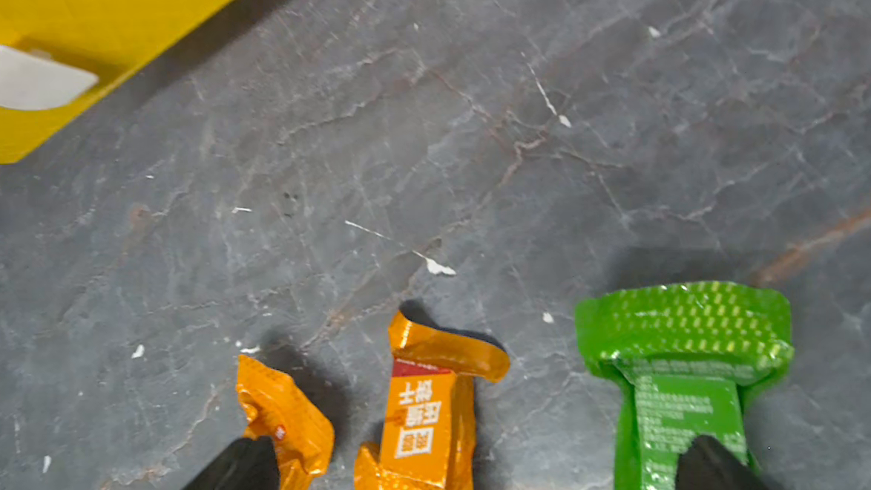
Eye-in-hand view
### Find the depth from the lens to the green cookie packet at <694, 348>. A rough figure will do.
In camera coordinates, the green cookie packet at <694, 348> has a depth of 16 cm.

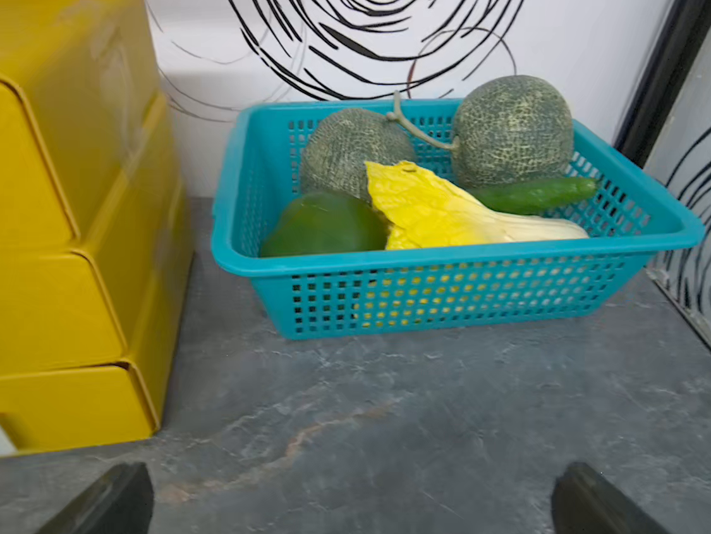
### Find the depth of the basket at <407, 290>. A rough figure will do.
In camera coordinates, the basket at <407, 290> has a depth of 31 cm.

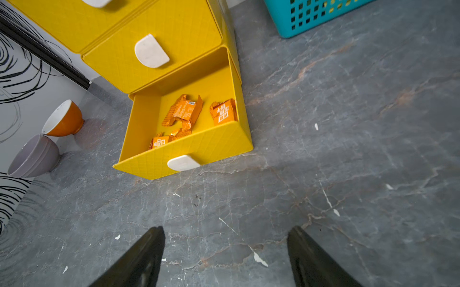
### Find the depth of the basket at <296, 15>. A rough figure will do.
In camera coordinates, the basket at <296, 15> has a depth of 24 cm.

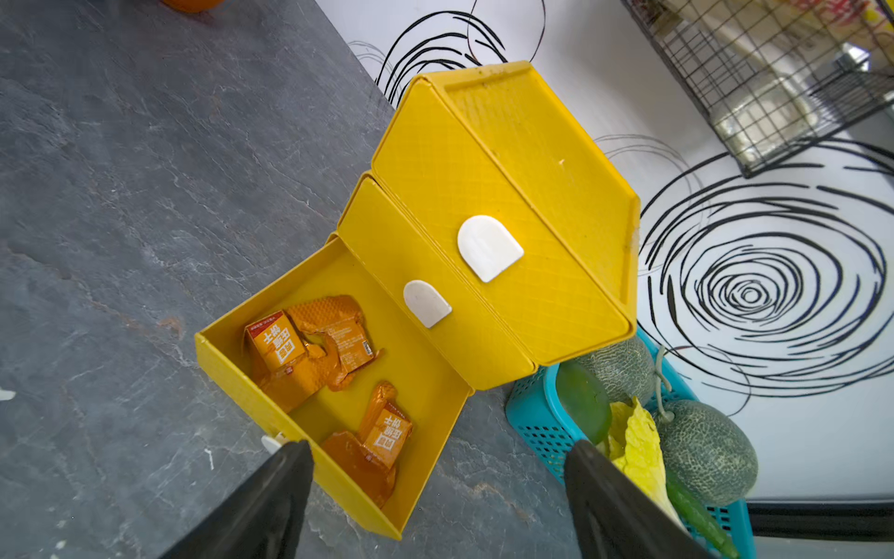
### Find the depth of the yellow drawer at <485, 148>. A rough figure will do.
In camera coordinates, the yellow drawer at <485, 148> has a depth of 18 cm.

